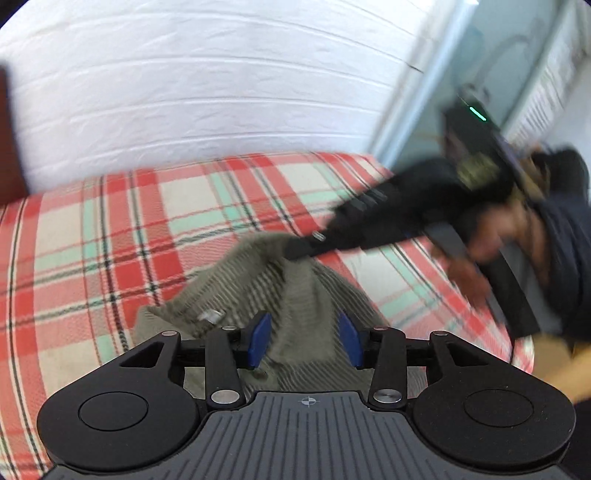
(1) If you measured straight from the spot at pixel (135, 174) to the spot at pixel (323, 123) with a ruler, what would you get?
Solution: About 40.2 cm
(2) I'd like to know which is nearer the camera: the spot at pixel (435, 88) or the spot at pixel (135, 174).
Solution: The spot at pixel (135, 174)
(3) How far apart, point to point, are the spot at pixel (173, 74) and the spot at pixel (435, 88)?
Solution: About 64.8 cm
(4) i need the depth for the spot at pixel (323, 123)
Solution: About 56.7 cm
